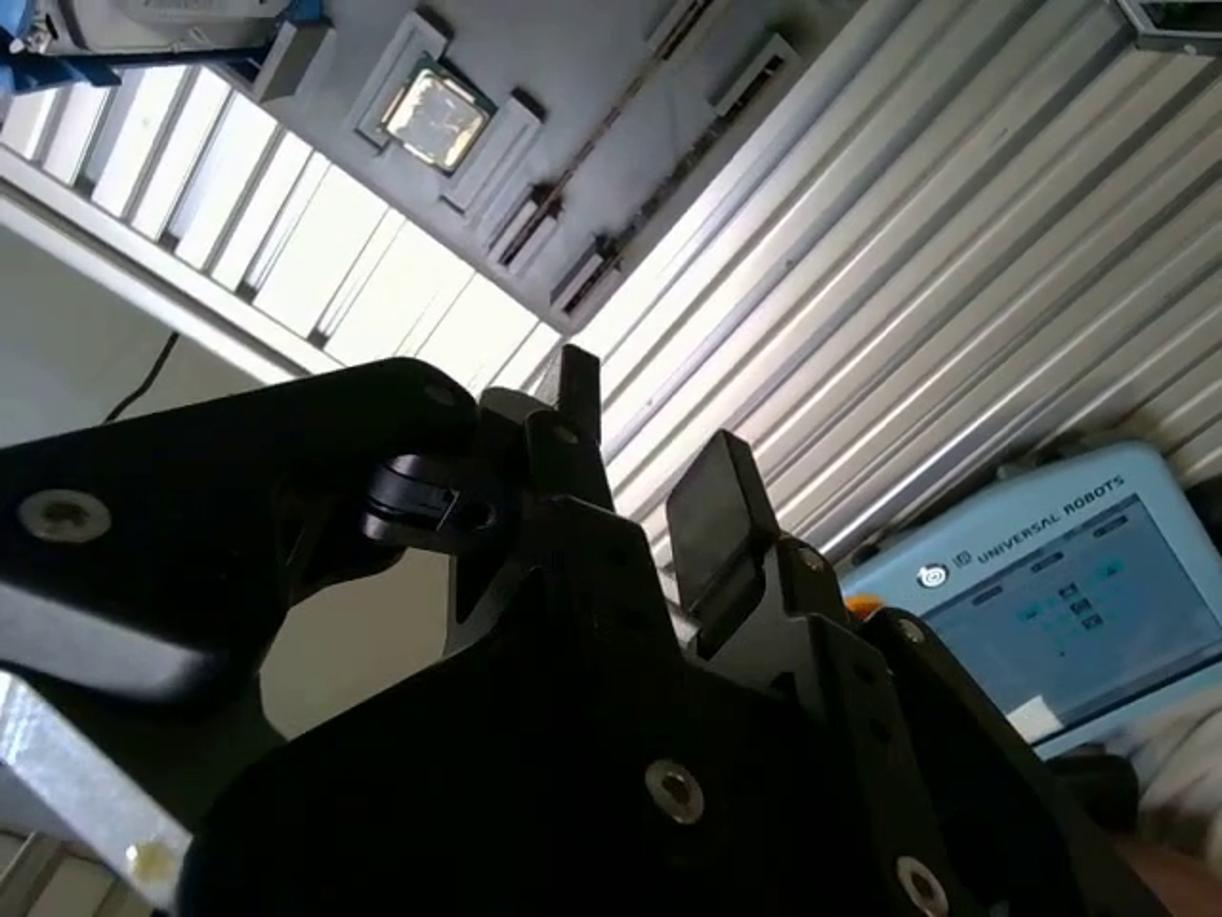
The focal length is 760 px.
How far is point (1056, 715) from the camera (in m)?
0.48
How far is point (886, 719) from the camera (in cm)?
8.3
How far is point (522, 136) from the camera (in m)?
0.32
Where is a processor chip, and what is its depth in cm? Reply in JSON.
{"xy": [434, 115], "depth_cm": 31.3}
